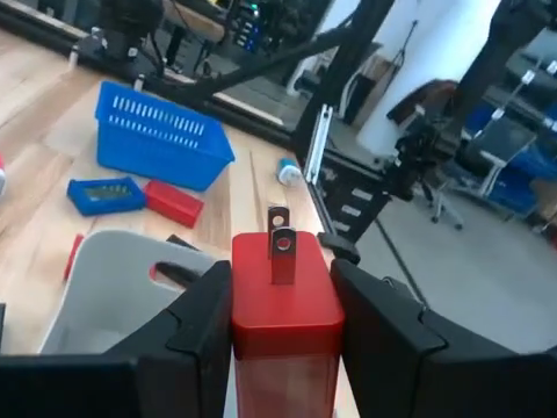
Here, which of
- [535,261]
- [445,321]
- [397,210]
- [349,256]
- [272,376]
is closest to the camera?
[445,321]

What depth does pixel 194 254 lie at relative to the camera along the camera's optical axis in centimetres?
22.2

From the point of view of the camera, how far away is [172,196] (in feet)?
1.260

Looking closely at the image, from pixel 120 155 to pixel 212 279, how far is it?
0.344 metres

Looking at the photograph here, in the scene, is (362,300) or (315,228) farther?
(315,228)

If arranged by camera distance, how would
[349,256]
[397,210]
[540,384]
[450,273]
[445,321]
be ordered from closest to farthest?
[540,384] < [445,321] < [349,256] < [450,273] < [397,210]

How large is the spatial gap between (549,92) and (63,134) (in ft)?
16.302

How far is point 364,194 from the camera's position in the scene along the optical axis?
0.805 metres

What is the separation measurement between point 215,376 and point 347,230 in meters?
0.789

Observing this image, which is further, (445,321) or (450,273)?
(450,273)

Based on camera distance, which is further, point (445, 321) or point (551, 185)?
point (551, 185)

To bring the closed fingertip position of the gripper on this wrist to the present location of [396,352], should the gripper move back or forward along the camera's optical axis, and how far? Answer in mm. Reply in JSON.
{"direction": "back", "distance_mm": 41}

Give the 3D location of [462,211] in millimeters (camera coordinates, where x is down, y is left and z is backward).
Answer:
(36, -2198, -4667)

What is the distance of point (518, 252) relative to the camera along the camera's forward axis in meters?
4.383

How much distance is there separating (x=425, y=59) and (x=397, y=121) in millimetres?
716

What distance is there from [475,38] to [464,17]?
0.245 meters

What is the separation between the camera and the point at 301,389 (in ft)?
0.317

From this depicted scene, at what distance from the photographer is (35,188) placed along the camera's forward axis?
0.320 m

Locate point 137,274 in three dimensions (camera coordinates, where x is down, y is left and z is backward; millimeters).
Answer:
(40, 86, -222)

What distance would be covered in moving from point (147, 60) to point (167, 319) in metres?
0.692

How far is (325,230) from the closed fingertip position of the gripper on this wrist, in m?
0.429

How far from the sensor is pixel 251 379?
0.093m

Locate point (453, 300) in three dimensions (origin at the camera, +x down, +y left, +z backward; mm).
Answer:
(614, -1171, -2606)

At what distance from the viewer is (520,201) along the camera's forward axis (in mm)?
4666

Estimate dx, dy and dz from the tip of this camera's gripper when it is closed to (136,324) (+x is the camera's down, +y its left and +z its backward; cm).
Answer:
(5.6, 9.6, -13.2)

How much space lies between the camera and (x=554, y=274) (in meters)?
4.322

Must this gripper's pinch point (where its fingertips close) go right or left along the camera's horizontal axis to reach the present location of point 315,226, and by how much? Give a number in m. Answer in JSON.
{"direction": "right", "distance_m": 0.047}
